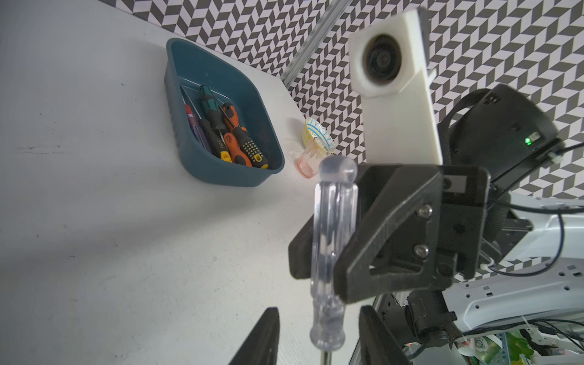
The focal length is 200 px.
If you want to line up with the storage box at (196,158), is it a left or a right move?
left

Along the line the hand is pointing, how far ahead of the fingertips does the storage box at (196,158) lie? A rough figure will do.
0.21 m

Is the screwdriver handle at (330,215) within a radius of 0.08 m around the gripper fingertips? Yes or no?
yes

